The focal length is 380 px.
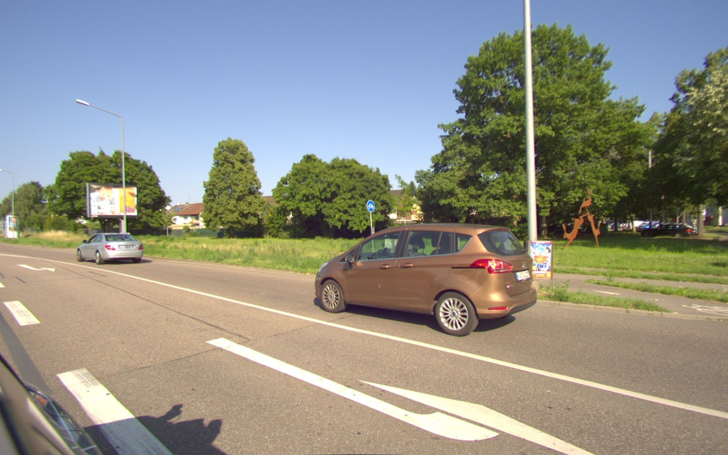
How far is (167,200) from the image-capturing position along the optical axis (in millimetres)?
70199

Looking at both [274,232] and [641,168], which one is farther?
[274,232]

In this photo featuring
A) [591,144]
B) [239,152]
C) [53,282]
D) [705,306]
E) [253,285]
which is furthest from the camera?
[239,152]

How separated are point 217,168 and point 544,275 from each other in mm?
57783

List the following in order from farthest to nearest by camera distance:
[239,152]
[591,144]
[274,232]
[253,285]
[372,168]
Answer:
[274,232] > [239,152] > [372,168] > [591,144] > [253,285]

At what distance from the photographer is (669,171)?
3115cm

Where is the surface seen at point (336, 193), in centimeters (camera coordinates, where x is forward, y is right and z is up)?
(4996, -296, 415)

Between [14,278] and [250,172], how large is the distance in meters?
46.8

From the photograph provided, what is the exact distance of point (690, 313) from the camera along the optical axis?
656cm

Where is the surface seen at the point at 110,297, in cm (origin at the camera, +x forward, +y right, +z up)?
(854, -559, -156)

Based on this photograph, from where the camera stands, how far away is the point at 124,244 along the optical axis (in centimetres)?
1631

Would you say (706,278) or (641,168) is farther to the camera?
(641,168)

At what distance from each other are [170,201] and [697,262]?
244ft

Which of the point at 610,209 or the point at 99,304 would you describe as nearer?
the point at 99,304

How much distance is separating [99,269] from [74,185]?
56.2 metres

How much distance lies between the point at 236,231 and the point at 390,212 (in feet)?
93.4

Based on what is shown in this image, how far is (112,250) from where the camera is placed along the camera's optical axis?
1616cm

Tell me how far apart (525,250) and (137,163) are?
249 feet

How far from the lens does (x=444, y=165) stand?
42.9 m

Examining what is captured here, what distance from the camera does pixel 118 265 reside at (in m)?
17.4

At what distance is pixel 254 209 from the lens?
56.0 meters

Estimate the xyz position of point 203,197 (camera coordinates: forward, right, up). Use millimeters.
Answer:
(55909, -22869, 4077)

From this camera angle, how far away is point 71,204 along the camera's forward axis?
61658 mm
